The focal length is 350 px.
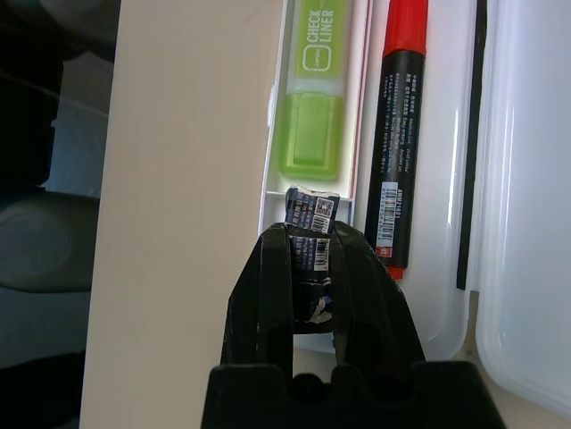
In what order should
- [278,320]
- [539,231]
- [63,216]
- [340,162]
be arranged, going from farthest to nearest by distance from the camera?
1. [63,216]
2. [340,162]
3. [539,231]
4. [278,320]

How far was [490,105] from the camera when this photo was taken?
13.9 centimetres

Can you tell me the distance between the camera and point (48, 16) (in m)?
0.31

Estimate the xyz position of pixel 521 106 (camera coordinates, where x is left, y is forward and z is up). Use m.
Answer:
(-0.091, 0.132, 0.041)

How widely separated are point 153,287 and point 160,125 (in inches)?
2.98

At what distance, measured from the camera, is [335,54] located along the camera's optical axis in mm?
148

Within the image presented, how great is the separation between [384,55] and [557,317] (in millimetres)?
115

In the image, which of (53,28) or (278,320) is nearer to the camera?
(278,320)

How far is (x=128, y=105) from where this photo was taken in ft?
0.55

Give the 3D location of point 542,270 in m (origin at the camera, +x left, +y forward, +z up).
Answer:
(-0.089, 0.118, -0.019)

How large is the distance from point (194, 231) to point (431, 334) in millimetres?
110

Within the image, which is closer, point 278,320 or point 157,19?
point 278,320

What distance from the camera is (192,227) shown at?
16.1 cm

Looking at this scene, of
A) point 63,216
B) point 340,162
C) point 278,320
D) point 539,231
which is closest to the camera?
point 278,320

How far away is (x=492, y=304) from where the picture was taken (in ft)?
0.43

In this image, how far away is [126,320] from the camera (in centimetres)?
16.2

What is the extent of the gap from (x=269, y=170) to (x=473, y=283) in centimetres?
9.4

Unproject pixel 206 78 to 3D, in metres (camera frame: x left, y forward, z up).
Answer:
(0.035, 0.165, 0.064)

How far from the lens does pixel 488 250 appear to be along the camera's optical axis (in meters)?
0.13

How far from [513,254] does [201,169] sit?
0.432 ft

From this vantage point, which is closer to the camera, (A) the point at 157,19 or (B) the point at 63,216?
(A) the point at 157,19

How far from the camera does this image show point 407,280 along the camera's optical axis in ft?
0.48

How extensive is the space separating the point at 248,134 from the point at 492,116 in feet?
0.33
